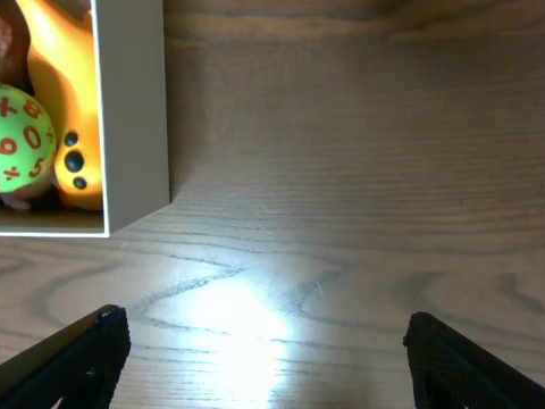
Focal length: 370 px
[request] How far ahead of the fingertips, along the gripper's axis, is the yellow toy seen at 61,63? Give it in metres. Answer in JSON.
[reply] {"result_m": 0.178}
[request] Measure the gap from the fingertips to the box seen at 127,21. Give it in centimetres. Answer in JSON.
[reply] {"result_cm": 21.3}
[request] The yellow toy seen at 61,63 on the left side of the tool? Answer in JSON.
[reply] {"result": true}
